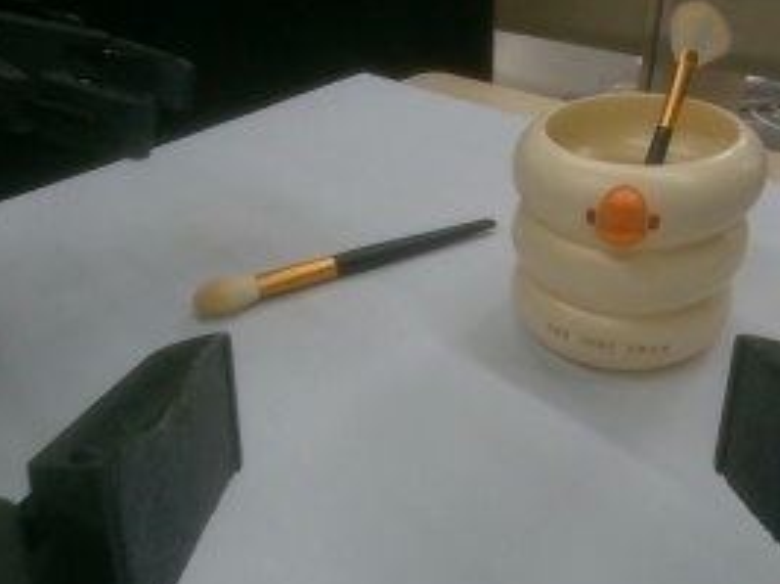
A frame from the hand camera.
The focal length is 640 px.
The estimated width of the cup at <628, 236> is 9.4 centimeters.
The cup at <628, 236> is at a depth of 23.6 centimeters.
